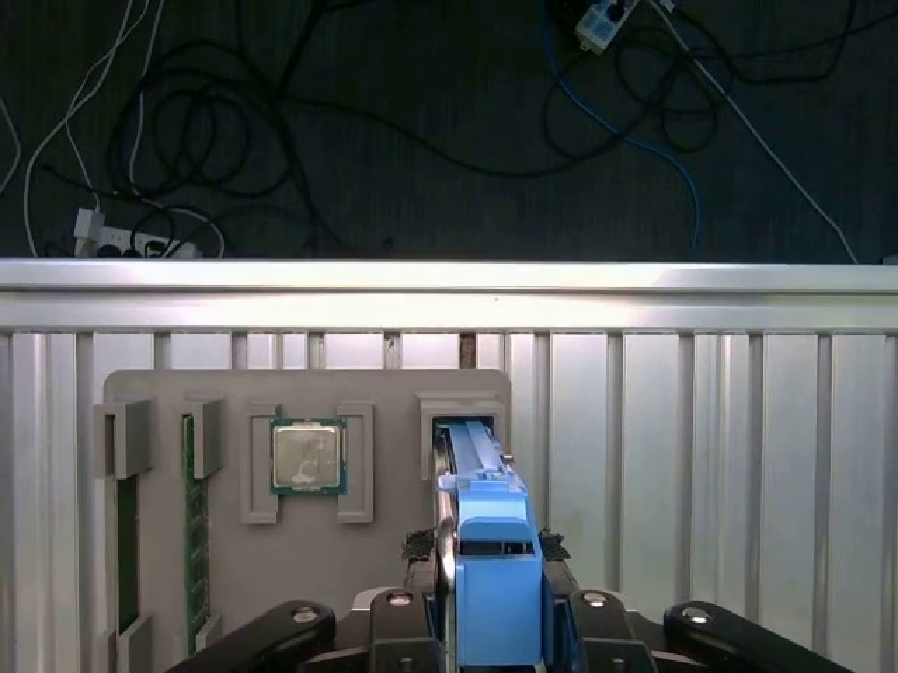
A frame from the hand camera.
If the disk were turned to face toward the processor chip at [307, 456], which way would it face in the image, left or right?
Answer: Left.
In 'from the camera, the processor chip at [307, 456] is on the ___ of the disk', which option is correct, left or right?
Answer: Left.
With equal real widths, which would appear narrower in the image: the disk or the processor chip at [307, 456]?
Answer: The processor chip.
